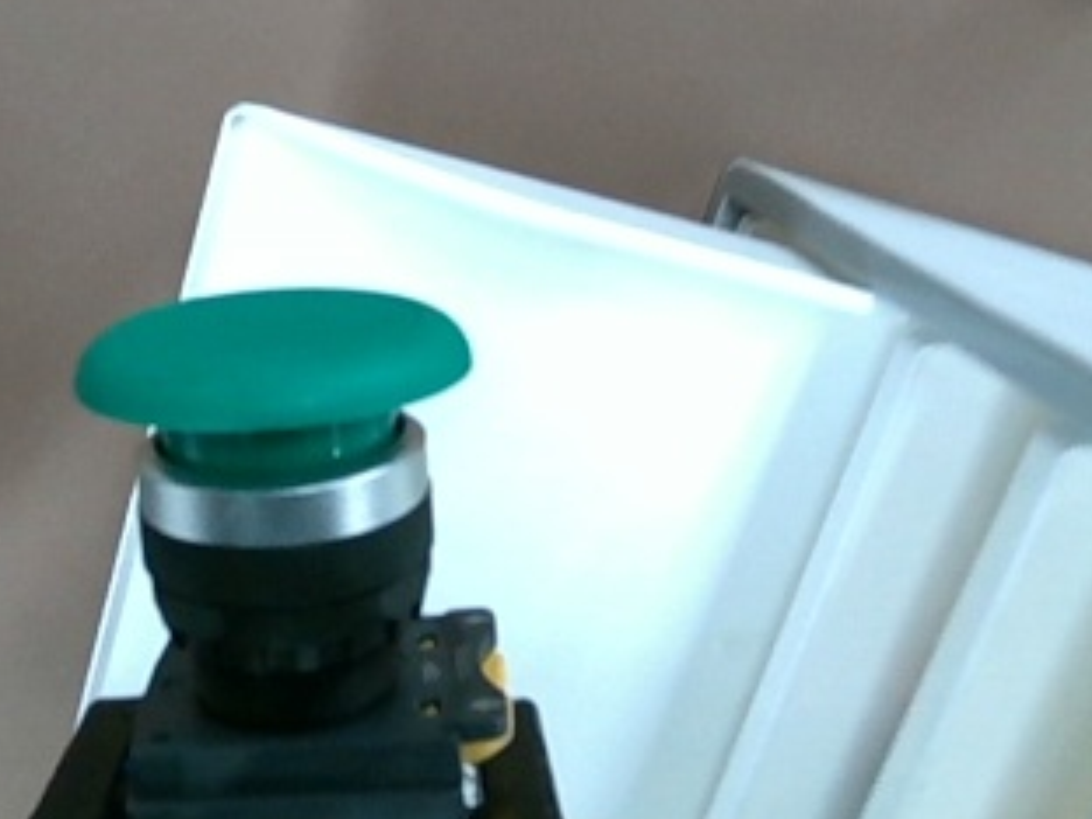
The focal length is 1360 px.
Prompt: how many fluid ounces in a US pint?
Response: 16 fluid ounces

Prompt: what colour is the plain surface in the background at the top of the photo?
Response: greyish brown

Prompt: Measure the green cap at x=278, y=355 for me, longest side. Give it in millimeters. Answer in JSON.
Response: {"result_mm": 36}

Prompt: Identify whichever of the item at x=638, y=484 and the green cap at x=278, y=355 lies farther from the camera. Answer in JSON.
Response: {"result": "item at x=638, y=484"}

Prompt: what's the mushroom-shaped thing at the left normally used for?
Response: pressing to switch a machine on or off

Prompt: I want to know how far the green cap at x=278, y=355 is from the item at x=638, y=484. Give it in millimeters. Answer in JSON.
Response: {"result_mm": 300}

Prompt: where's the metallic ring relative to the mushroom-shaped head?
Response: The metallic ring is just under the mushroom-shaped head.

